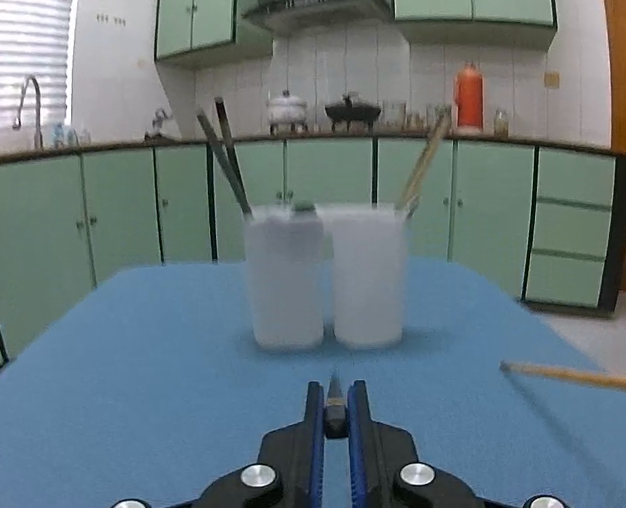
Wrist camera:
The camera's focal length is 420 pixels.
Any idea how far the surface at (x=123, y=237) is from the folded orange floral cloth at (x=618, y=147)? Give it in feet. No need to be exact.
No folded orange floral cloth in this image.

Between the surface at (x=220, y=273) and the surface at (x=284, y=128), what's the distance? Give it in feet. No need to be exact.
6

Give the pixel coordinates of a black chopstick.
(x=334, y=411)

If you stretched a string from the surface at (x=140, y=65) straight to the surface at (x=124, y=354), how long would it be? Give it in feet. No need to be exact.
8

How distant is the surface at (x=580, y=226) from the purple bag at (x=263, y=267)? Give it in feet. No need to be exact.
Not in frame.

